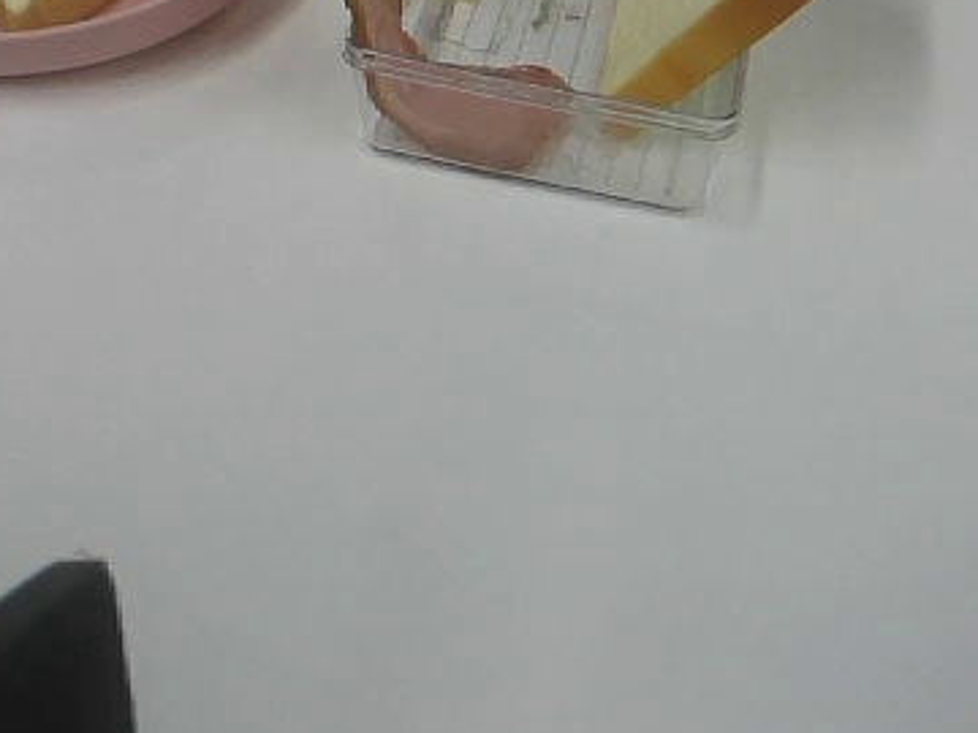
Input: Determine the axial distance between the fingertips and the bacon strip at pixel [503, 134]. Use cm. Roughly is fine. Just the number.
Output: 35
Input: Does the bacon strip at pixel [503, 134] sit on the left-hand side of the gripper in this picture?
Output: Yes
